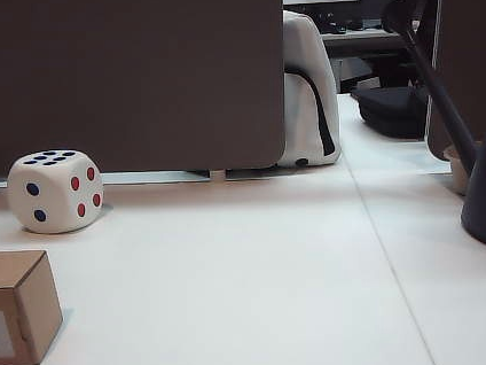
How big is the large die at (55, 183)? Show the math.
True size ~ 10.4 cm
Opposite edges: (55, 149), (55, 232)
Apparent size = 232 - 149 = 83 px
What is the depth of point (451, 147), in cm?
70.5
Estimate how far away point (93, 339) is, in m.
0.422
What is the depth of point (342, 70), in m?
3.537
